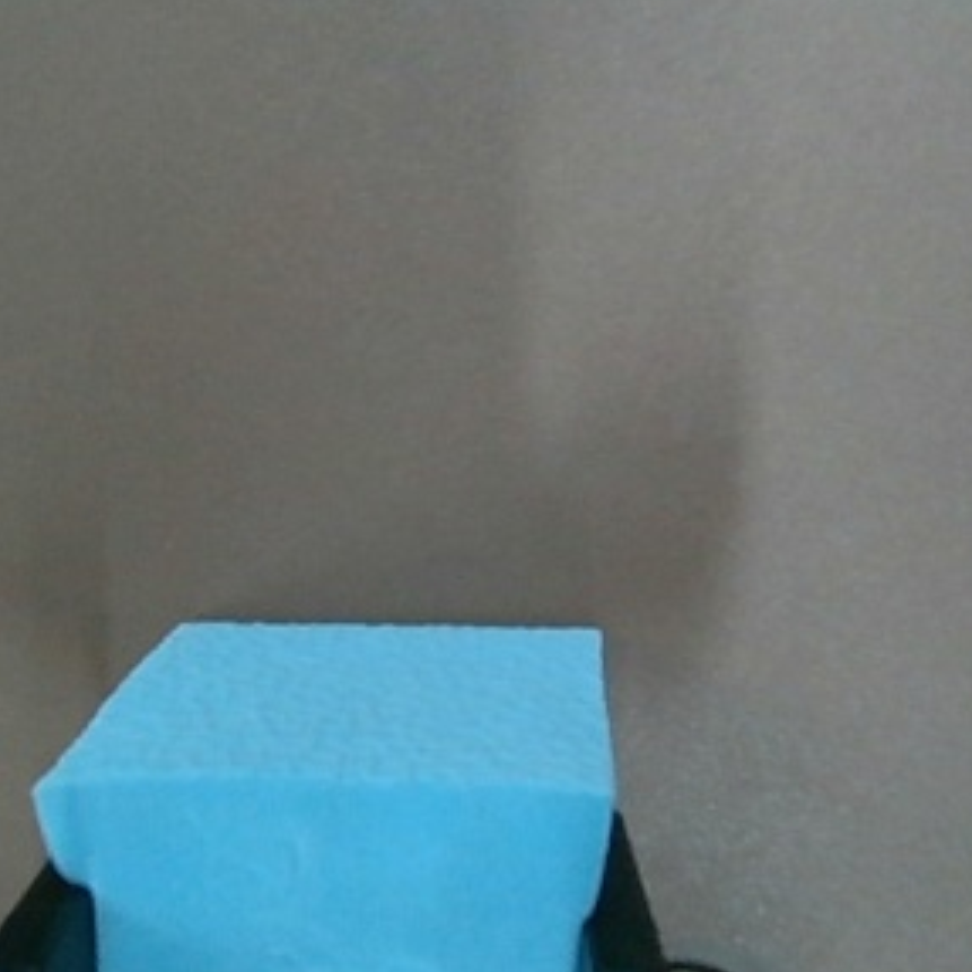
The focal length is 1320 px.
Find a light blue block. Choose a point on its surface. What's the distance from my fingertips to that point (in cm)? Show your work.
Where the fingertips would meet: pixel (348, 924), depth ≈ 16.4 cm
Light blue block: pixel (333, 834), depth ≈ 13.0 cm
Ahead = object depth - fingertip depth = 13.0 - 16.4 = -3.4 cm
Right of the fingertips ≈ 0.1 cm
Down from the fingertips ≈ -2.2 cm
Straight-line distance = √(ahead² + right² + down²) = √((-3.4)² + 0.1² + (-2.2)²) = 4.1 cm
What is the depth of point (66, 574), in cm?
19.1
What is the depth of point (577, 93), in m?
0.181
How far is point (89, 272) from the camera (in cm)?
18.7
